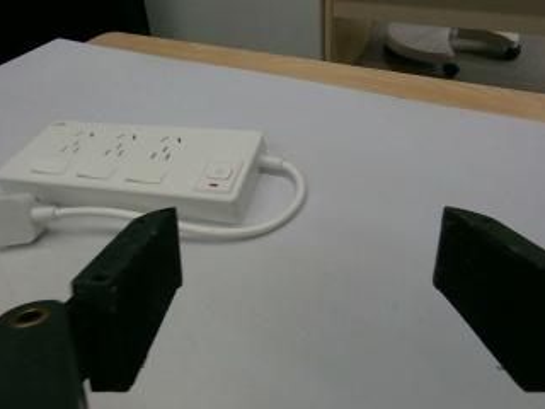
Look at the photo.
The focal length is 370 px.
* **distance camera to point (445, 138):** 32.3 centimeters
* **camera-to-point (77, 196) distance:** 28.9 centimeters
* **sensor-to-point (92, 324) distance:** 6.6 centimeters
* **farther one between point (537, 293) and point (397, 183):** point (397, 183)
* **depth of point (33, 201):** 27.0 centimeters
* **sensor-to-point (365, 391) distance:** 18.3 centimeters
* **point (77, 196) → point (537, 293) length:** 30.0 centimeters
